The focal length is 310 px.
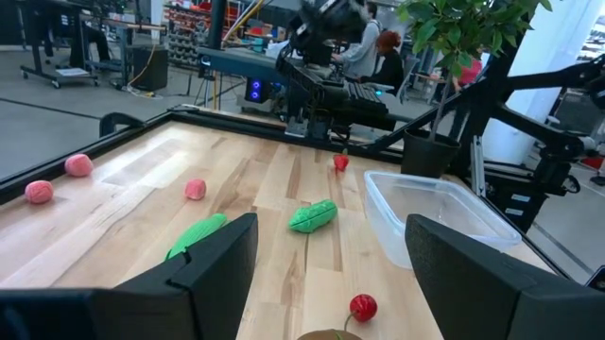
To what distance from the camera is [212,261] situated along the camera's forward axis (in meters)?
0.069

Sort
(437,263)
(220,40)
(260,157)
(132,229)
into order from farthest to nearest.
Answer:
(220,40) > (260,157) > (132,229) > (437,263)

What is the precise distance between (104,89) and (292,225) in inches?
164.87

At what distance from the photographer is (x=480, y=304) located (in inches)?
2.70

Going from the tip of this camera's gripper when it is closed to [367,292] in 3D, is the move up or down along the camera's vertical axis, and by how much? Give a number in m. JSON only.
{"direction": "down", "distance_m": 0.111}

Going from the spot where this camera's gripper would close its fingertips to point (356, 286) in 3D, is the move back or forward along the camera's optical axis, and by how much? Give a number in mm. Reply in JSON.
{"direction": "forward", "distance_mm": 230}

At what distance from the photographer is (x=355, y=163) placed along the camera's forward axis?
701 mm

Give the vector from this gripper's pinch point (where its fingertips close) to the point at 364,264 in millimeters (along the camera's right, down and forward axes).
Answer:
(63, 94, 269)

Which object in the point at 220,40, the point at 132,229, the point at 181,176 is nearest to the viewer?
the point at 132,229

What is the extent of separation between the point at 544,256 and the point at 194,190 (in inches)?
21.59

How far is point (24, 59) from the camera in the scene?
397.9cm

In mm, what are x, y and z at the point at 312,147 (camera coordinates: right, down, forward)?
(18, -62, 751)

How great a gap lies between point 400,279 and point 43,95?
13.177 feet

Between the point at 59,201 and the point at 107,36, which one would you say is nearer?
the point at 59,201

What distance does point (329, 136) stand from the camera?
2.558ft

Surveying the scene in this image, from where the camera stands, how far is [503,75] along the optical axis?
672mm

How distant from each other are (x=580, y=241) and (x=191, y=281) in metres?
3.152

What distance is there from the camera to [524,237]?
0.524 meters

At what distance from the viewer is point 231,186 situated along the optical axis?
0.496 meters

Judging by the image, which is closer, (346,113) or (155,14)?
(346,113)

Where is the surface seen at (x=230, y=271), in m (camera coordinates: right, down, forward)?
(-0.019, 0.025, 0.077)

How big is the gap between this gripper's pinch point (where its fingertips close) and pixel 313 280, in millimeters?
243

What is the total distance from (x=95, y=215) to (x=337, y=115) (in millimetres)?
548

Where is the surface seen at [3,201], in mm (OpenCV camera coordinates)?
(-349, 33, 351)

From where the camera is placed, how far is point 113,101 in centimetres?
329.7

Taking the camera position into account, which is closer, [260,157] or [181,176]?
[181,176]

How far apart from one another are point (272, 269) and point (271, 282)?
0.081 feet
